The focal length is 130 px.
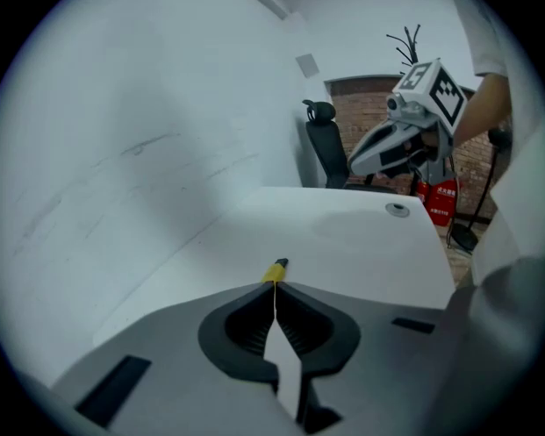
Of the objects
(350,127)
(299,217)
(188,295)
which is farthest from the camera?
(350,127)

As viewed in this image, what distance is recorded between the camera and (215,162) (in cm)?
39.9

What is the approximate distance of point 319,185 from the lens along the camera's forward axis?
54.81 inches

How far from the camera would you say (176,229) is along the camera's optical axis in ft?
1.07

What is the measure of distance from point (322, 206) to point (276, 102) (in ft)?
2.23

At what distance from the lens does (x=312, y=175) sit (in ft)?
3.93

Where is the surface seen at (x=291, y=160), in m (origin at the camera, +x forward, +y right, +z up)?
(0.827, 0.127, 0.377)

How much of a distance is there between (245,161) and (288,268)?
0.44 meters

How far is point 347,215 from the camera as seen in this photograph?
302mm

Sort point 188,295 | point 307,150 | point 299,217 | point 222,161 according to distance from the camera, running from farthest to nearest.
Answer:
point 307,150
point 222,161
point 299,217
point 188,295

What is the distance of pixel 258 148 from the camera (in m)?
0.56

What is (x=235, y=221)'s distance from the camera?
15.74 inches

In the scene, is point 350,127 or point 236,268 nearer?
point 236,268

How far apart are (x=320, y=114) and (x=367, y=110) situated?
776 millimetres

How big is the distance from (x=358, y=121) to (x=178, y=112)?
1.59 meters

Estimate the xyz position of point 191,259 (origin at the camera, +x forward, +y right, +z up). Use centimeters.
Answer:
(29.9, -20.4, -10.5)

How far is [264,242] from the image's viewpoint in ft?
0.97

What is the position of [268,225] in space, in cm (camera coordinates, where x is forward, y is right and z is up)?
(34.9, -1.2, -1.9)

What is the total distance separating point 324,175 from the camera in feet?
4.82

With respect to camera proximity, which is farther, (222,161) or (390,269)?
(222,161)

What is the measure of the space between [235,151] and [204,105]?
0.19 metres

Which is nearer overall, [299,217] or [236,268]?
[236,268]

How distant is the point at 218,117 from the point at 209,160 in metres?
0.16
